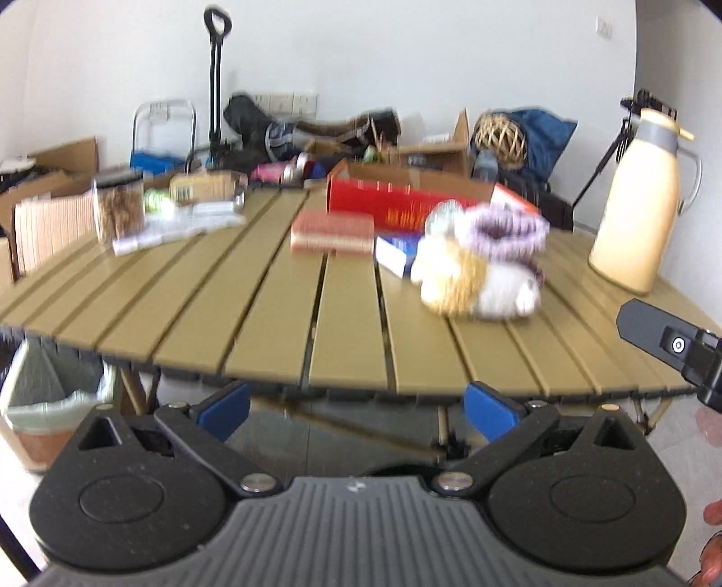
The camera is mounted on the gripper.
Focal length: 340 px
<question>With y pointing up, when moving the mouse from the pink book to the hand trolley, is the vertical offset negative or positive? Answer in JSON.</question>
<answer>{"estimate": "positive"}</answer>
<question>Rotate the picture 90 degrees clockwise: which edge, top or bottom, is the tan carton near 203,185 now closer to? Answer in JSON.</question>
<answer>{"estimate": "top"}</answer>
<question>Suppose the hand trolley and the pink book traded spots. Would the hand trolley then be nearer the camera than the pink book? Answer in JSON.</question>
<answer>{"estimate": "yes"}</answer>
<question>To drag the hand trolley toward the middle of the image, which side of it do you hold, left or right? Answer in JSON.</question>
<answer>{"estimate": "right"}</answer>
<question>Sweeping across the picture rightward, which of the pink book or the hand trolley gets touched last? Answer in JSON.</question>
<answer>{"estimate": "the pink book"}</answer>
